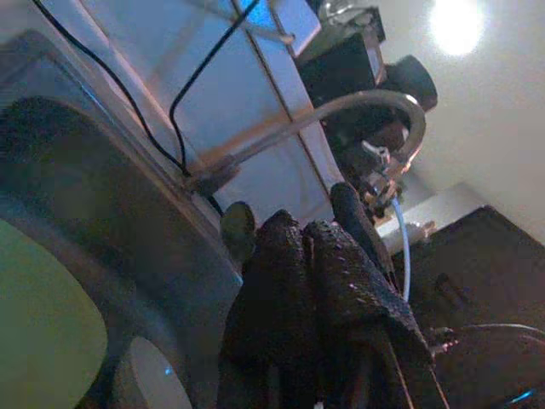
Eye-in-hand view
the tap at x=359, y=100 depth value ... 46.9 cm
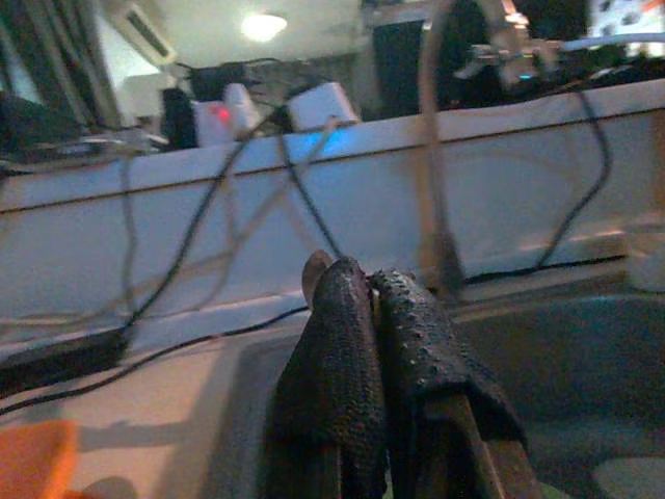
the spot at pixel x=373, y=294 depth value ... 8.9 cm
